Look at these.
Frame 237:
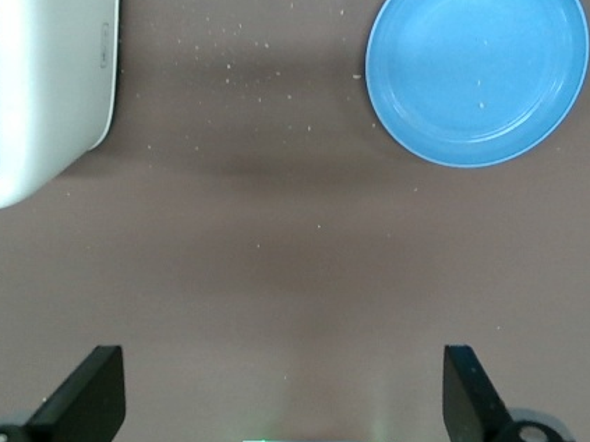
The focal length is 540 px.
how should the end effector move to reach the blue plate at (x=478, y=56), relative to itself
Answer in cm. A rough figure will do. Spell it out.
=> sixteen centimetres right, twelve centimetres up, thirty-four centimetres forward
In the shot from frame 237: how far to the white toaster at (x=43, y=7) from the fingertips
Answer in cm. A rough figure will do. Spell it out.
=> twenty-nine centimetres
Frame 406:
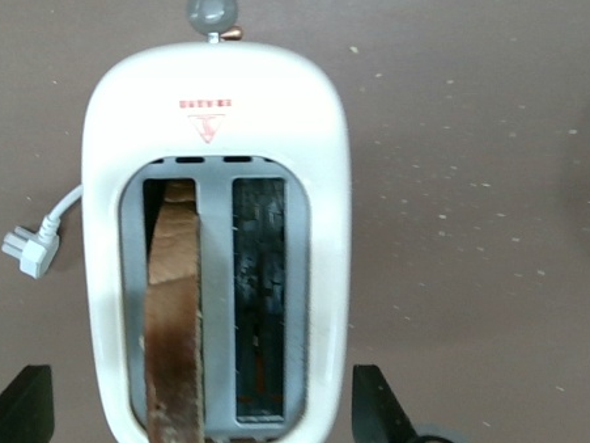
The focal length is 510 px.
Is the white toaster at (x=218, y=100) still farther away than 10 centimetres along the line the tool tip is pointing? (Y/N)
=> N
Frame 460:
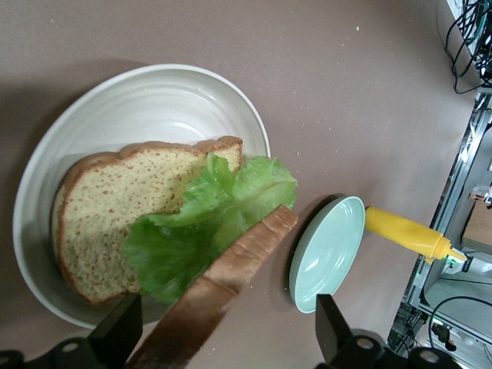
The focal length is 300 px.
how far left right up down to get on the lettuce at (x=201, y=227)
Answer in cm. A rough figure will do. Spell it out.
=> two centimetres left, three centimetres up
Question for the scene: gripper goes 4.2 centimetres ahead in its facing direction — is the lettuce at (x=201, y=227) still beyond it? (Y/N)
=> Y
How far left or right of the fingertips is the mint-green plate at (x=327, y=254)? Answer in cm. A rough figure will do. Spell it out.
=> fifteen centimetres right
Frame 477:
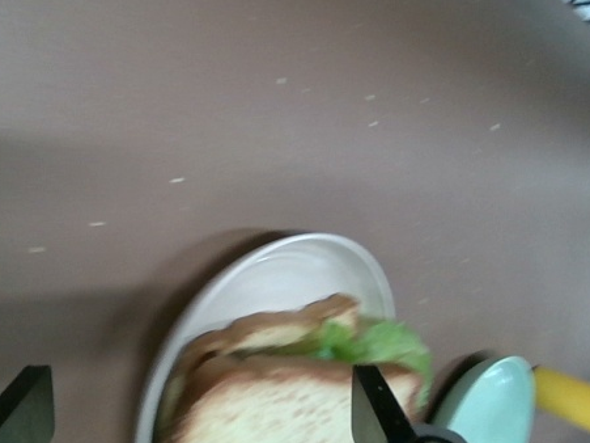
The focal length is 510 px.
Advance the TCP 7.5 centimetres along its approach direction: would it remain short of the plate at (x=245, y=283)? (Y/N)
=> Y
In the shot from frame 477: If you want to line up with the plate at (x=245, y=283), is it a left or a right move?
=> right
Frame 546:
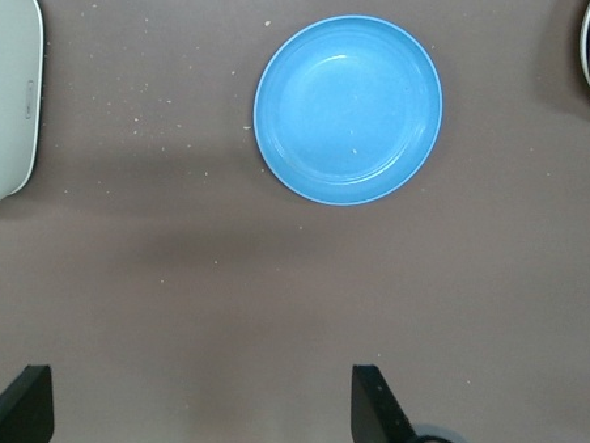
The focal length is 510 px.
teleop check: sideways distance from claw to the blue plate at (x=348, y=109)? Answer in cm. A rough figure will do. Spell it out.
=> thirteen centimetres right
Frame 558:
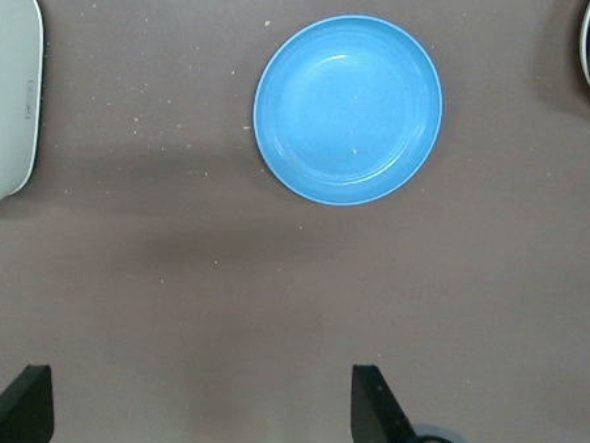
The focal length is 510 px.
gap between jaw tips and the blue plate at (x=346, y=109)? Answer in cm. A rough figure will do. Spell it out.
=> forty-three centimetres
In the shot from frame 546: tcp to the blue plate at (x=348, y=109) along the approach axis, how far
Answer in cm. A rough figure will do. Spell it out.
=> thirty-nine centimetres
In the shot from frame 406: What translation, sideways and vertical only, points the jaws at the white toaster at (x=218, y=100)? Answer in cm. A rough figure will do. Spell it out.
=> zero centimetres right, nine centimetres up
